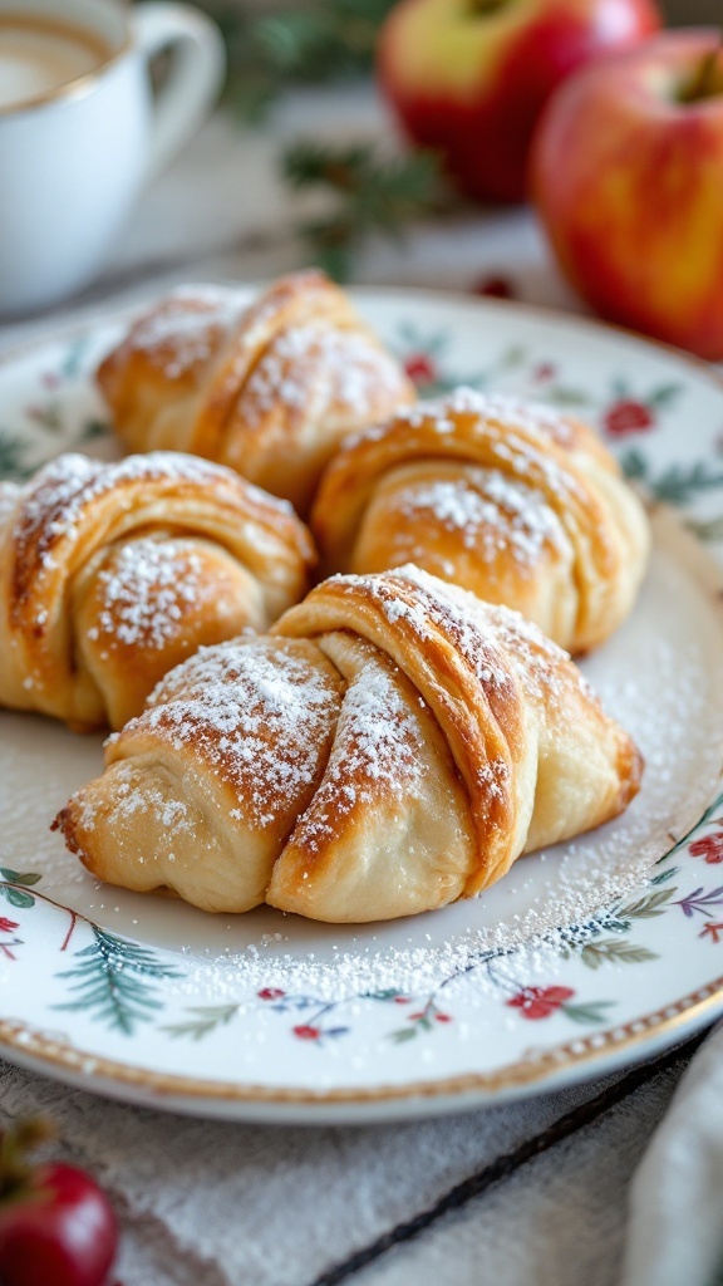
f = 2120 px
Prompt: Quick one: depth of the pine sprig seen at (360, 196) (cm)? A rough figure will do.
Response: 62 centimetres.

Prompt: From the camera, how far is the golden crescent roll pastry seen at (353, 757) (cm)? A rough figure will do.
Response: I'd estimate 38 centimetres.

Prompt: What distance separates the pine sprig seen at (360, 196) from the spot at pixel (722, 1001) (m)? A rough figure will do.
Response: Looks like 0.33 metres.

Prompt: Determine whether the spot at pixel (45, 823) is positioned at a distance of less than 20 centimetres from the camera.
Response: no

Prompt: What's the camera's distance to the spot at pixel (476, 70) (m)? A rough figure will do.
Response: Looks like 0.62 metres.

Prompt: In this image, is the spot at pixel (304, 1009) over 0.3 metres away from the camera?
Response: yes

